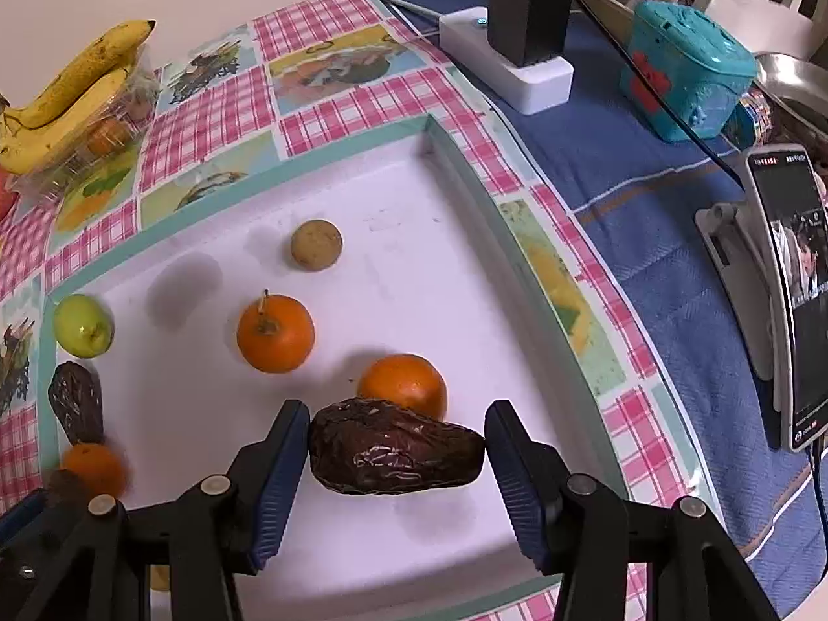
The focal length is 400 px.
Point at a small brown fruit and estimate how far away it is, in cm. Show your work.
Pixel: (316, 245)
Edge pixels: (287, 245), (343, 245)
Size in pixels = 343 - 287 = 56 px
Real size: about 2.8 cm
Distance = focal length * real size / size in pixels = 400 * 2.8 / 56 = 20.0 cm
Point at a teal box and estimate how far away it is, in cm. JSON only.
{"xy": [687, 70], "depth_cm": 16.2}
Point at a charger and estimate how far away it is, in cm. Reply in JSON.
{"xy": [516, 41], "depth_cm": 20.3}
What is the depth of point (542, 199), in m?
0.207
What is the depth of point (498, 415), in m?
0.106
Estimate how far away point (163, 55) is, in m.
0.345
